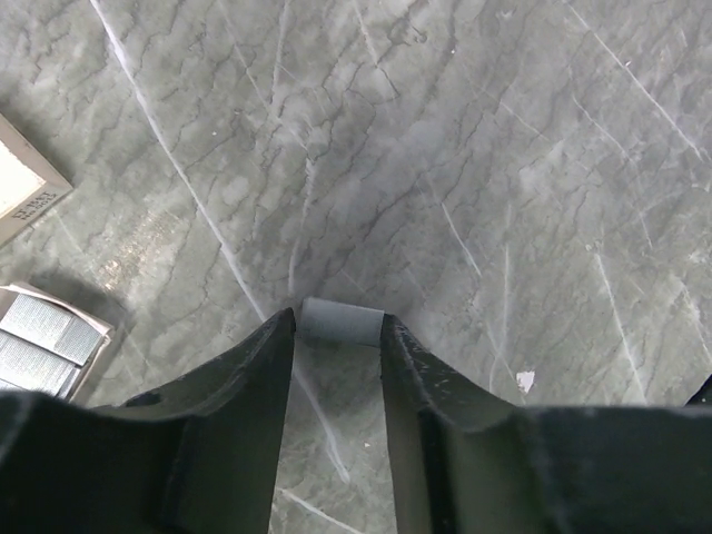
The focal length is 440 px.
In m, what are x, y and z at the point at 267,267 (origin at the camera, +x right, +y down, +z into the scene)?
(-0.030, -0.001, 0.149)

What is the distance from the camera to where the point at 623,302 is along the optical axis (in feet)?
0.590

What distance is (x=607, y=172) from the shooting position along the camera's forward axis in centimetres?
16.9

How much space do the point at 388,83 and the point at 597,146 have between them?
86 millimetres

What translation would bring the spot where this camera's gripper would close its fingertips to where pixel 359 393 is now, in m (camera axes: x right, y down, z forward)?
(0.008, 0.029, 0.014)

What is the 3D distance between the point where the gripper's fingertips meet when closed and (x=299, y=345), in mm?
18

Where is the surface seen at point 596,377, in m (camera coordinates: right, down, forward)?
(0.103, 0.046, 0.183)

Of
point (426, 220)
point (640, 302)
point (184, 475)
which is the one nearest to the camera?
point (184, 475)

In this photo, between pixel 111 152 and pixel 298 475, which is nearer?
pixel 111 152

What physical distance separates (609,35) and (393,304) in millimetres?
129

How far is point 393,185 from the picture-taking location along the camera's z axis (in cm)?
15.4

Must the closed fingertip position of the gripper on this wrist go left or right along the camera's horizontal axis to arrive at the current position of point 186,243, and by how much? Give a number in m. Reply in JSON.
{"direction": "left", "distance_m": 0.050}

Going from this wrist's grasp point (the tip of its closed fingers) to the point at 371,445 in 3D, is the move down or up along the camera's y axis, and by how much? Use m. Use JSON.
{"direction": "down", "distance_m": 0.050}

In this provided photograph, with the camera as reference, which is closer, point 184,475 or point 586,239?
point 184,475

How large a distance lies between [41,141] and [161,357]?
7.6 cm

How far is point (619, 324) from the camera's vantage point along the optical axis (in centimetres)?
18.1

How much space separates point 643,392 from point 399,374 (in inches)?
6.03

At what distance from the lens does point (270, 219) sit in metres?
0.147

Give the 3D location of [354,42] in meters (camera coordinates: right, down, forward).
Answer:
(0.000, -0.075, 0.144)

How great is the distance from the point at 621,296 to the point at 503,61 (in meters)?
0.106

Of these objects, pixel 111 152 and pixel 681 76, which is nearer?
pixel 111 152

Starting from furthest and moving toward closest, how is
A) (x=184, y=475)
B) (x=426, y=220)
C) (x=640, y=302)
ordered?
(x=640, y=302), (x=426, y=220), (x=184, y=475)

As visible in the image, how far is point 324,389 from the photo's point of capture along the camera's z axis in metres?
0.160

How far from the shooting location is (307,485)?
0.540 ft

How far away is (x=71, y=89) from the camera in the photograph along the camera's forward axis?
130 millimetres

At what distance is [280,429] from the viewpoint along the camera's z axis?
0.388ft

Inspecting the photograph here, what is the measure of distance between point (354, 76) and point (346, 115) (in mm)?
13
